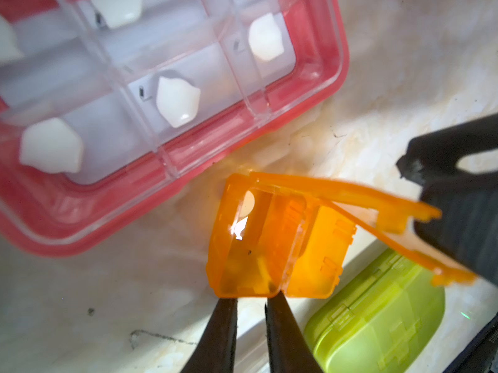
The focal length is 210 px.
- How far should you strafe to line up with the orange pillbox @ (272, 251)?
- right: 10 millimetres
